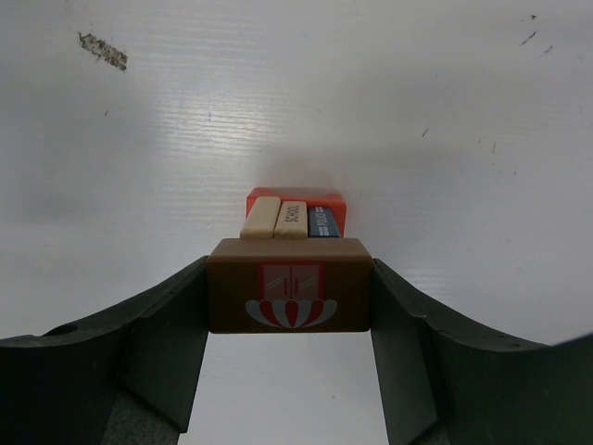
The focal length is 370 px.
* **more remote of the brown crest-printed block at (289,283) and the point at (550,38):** The point at (550,38)
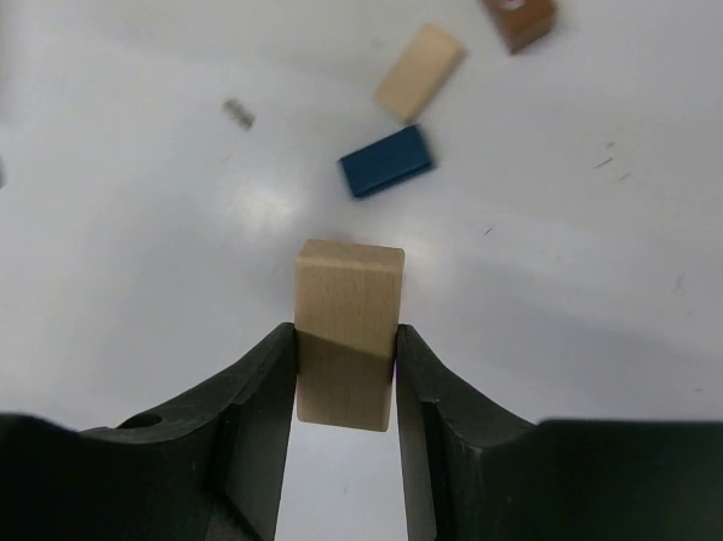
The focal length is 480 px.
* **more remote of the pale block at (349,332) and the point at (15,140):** The point at (15,140)
